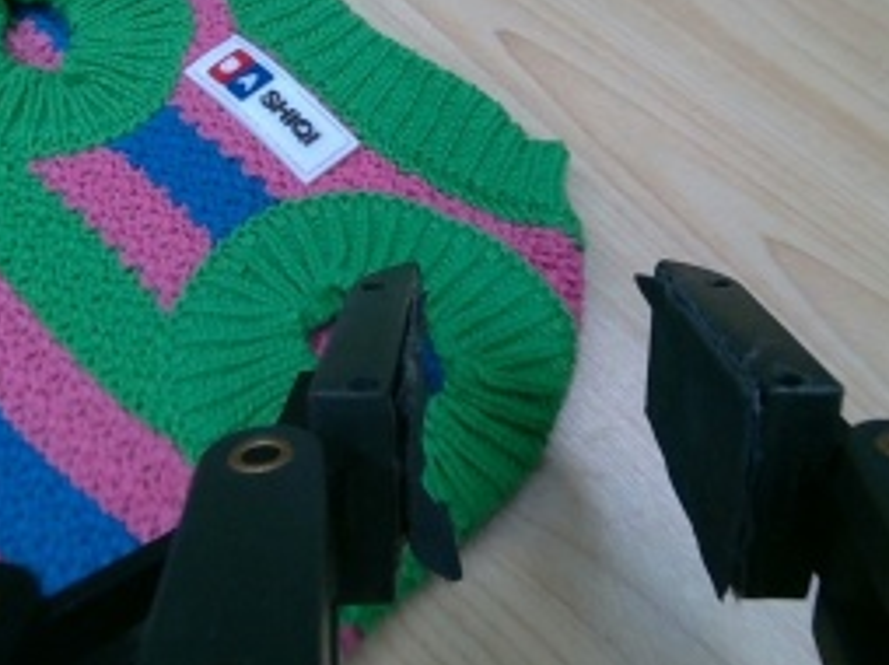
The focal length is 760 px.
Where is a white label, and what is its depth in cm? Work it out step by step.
Pixel: (243, 78)
Opposite edges: (253, 130), (295, 83)
Size in pixels = √((295 - 253)² + (130 - 83)²) = 63 px
Physical size ≈ 1.3 cm
Distance = focal length · physical size / size in pixels = 760 · 1.3 / 63 = 15.7 cm
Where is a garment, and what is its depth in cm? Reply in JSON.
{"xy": [47, 264], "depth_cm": 13.7}
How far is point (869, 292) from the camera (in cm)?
15.1
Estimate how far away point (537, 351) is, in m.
0.137
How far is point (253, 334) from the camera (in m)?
0.124
